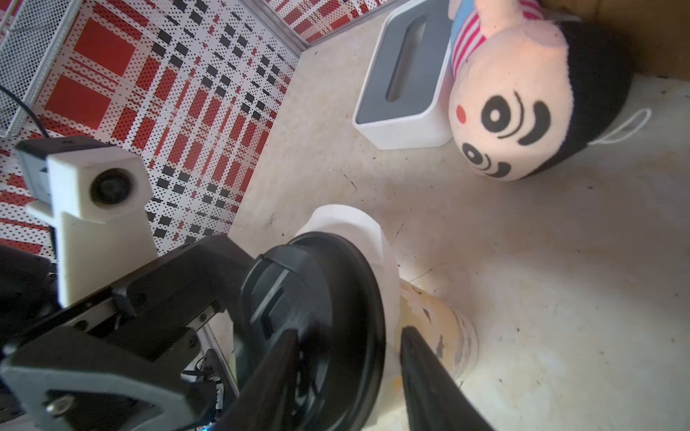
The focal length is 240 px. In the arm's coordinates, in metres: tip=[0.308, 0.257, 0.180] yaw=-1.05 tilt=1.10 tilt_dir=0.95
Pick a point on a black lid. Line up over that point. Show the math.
Black lid: pixel (310, 288)
Spot straight below the gripper: (348, 349)
Offset right in the picture ≈ -0.010 m
Offset up in the picture ≈ 0.022 m
Picture right, in the arm's axes = (cos(yaw), sin(yaw)) = (cos(-1.05), sin(-1.05)) = (0.498, -0.867)
Picture up, in the arm's axes = (-sin(yaw), cos(yaw)) = (0.867, 0.498)
Move = offset right · picture right + offset up · picture up = -0.010 · (0.498, -0.867) + 0.022 · (0.867, 0.498) = (0.014, 0.020) m
Goal = tip + move = (0.308, 0.257) + (0.014, 0.020) = (0.322, 0.277) m
Distance to move = √(0.014² + 0.020²) = 0.024 m
Already lined up (within 0.02 m)? 0.024 ≥ 0.02, so no
